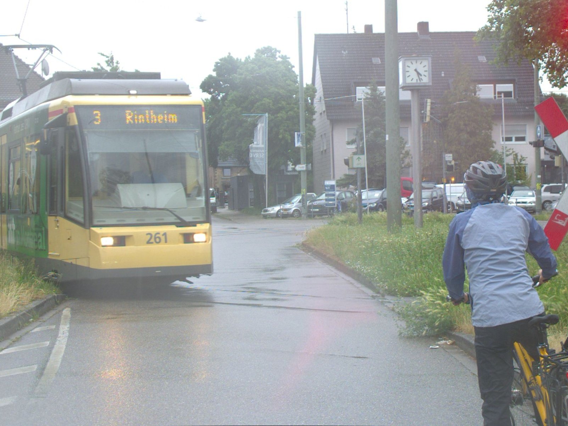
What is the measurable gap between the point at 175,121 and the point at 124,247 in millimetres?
2122

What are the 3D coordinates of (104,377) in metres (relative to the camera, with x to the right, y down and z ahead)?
(-1.44, 1.31, 9.75)

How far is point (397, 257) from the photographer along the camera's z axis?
1934 cm

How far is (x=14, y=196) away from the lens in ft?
29.3

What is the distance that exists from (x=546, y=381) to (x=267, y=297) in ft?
37.8

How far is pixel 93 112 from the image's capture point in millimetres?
17812

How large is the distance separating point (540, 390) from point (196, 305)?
10876 millimetres

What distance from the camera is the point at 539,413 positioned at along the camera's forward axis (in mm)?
5961

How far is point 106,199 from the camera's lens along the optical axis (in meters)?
19.0

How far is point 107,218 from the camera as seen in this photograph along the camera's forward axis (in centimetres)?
1741

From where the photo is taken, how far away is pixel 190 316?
14.7 meters

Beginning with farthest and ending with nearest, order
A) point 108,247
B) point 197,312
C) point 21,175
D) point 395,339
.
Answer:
point 108,247
point 197,312
point 395,339
point 21,175

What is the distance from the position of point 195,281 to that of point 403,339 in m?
6.47

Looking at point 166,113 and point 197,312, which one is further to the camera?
point 166,113

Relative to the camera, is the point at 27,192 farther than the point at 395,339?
No

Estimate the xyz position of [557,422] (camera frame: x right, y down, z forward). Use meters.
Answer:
(1.35, 1.03, 6.02)

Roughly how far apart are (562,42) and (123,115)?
22091 millimetres

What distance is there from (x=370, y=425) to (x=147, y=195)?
33.5 feet

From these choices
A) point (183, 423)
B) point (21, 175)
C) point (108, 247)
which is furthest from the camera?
point (108, 247)

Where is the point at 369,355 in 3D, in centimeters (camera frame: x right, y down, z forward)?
(79, 131, 1122)

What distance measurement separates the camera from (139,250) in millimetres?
17156

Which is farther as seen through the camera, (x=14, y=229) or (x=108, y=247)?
(x=108, y=247)

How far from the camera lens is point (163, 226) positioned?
57.6 ft
